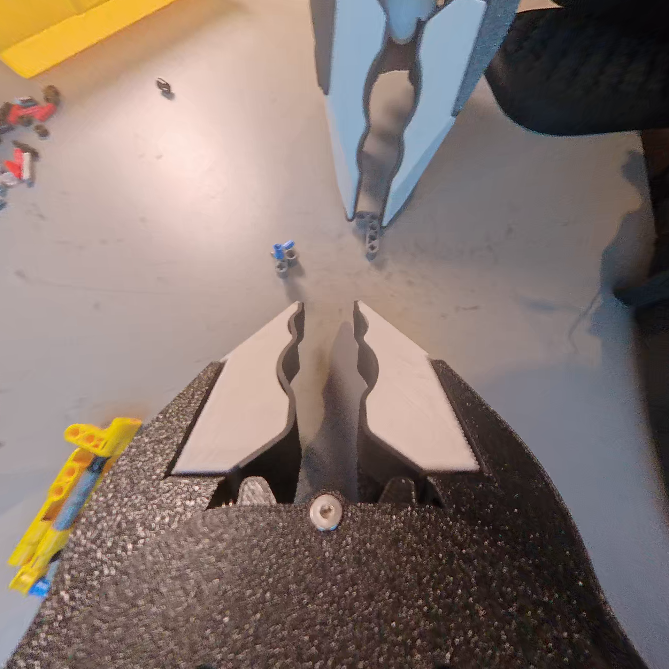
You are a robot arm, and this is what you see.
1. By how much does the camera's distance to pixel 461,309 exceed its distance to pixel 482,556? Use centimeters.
13.1 centimeters
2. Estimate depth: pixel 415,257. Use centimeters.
18.7 centimeters
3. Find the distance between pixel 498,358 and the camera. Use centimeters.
16.9 centimeters
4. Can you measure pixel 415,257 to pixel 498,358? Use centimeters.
8.2 centimeters
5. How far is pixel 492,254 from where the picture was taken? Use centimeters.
19.0 centimeters
